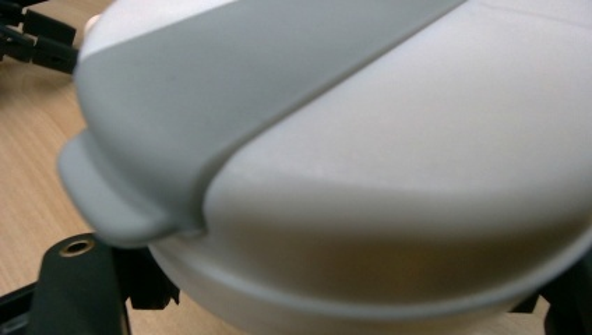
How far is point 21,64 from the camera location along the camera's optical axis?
0.992ft

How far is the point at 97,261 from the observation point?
6.9 centimetres

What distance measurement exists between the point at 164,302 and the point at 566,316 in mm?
93

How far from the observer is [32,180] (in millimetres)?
203

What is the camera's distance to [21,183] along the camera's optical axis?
0.201 m

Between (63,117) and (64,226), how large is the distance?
0.114 m

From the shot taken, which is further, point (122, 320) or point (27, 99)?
point (27, 99)

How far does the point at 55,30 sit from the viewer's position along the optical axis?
0.303 meters

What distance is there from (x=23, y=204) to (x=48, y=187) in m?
0.016

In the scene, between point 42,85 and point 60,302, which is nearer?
point 60,302

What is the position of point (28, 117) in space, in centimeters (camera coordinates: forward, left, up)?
(24.6, 21.8, 4.0)

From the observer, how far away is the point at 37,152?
0.220 metres

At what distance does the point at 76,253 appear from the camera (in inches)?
2.82

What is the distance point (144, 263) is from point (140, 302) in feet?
0.036

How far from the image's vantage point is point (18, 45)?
238 millimetres

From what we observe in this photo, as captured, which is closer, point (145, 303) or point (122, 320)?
point (122, 320)

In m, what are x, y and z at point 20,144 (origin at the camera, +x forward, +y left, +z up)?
(0.226, 0.206, 0.017)
